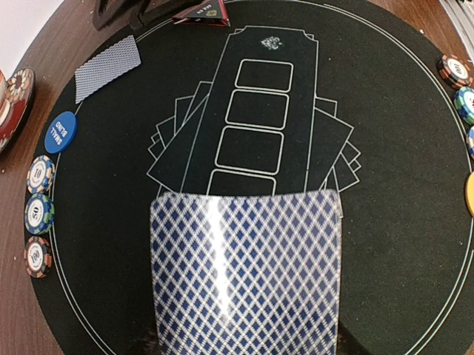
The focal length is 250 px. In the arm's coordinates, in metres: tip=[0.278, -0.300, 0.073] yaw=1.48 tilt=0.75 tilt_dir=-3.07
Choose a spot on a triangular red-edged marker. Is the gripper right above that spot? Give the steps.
Triangular red-edged marker: pixel (209, 12)
Where the gripper would land: (246, 314)
Offset right in the picture ≈ -0.045 m
Offset up in the picture ≈ 0.266 m
Picture right, in the arm's axes = (cos(yaw), sin(yaw)) = (cos(1.48), sin(1.48)) = (0.091, 0.996)
Picture up, in the arm's axes = (-sin(yaw), cos(yaw)) = (-0.996, 0.091)
Move = offset right × picture right + offset up × picture up = -0.045 × (0.091, 0.996) + 0.266 × (-0.996, 0.091) = (-0.269, -0.021) m
Target = tip + move = (0.278, -0.300) + (-0.269, -0.021) = (0.009, -0.321) m
Distance to move = √((-0.269)² + (-0.021)²) = 0.270 m
Lined up (within 0.02 m)? 0.270 ≥ 0.02, so no
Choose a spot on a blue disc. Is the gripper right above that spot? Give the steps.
Blue disc: pixel (61, 131)
Where the gripper would land: (246, 314)
Offset right in the picture ≈ -0.199 m
Offset up in the picture ≈ 0.137 m
Picture right, in the arm's axes = (cos(yaw), sin(yaw)) = (cos(1.48), sin(1.48)) = (0.091, 0.996)
Picture up, in the arm's axes = (-sin(yaw), cos(yaw)) = (-0.996, 0.091)
Move = offset right × picture right + offset up × picture up = -0.199 × (0.091, 0.996) + 0.137 × (-0.996, 0.091) = (-0.155, -0.186) m
Target = tip + move = (0.278, -0.300) + (-0.155, -0.186) = (0.123, -0.486) m
Distance to move = √((-0.155)² + (-0.186)²) = 0.242 m
Lined up (within 0.02 m)? 0.242 ≥ 0.02, so no
